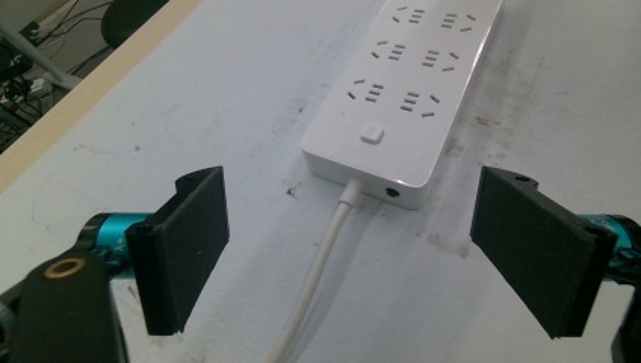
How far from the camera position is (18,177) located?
0.31 metres

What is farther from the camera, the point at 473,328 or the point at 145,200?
the point at 145,200

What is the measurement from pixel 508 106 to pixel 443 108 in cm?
6.2

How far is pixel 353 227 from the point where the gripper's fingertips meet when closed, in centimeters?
10.3

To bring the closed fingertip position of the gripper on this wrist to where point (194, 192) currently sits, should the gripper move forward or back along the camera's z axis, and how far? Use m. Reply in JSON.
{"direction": "back", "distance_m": 0.028}

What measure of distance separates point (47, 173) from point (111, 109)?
0.08 metres

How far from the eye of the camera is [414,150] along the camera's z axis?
0.651 ft

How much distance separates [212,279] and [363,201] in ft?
0.37

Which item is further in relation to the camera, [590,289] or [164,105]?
[164,105]

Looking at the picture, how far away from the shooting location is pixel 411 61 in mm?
234

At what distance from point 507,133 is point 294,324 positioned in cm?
18.7

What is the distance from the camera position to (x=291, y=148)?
0.26 meters

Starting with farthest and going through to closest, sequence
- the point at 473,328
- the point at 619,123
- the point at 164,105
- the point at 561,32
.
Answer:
the point at 164,105 > the point at 561,32 > the point at 619,123 > the point at 473,328

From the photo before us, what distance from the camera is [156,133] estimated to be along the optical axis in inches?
11.54

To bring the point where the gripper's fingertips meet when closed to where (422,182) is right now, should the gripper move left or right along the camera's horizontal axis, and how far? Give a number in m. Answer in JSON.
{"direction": "right", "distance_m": 0.049}

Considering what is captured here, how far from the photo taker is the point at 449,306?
0.591 feet

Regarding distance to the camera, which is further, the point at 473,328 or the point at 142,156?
the point at 142,156

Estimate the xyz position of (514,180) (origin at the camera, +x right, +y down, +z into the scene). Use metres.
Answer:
(0.055, 0.000, 0.093)

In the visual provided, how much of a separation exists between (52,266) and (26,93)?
1984mm

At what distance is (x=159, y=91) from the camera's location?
0.32 meters

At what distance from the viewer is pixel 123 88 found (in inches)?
13.22

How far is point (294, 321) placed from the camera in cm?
18.7

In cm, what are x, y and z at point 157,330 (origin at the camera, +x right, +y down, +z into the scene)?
(-3.7, 3.4, 7.4)

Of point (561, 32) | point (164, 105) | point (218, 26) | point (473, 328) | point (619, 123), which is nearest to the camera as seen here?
point (473, 328)

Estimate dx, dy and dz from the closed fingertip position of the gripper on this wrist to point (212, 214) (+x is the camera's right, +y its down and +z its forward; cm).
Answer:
(-4.1, 0.2, -1.8)

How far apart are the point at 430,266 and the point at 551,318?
118 mm

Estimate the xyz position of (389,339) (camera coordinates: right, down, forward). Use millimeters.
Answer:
(37, 86, 178)
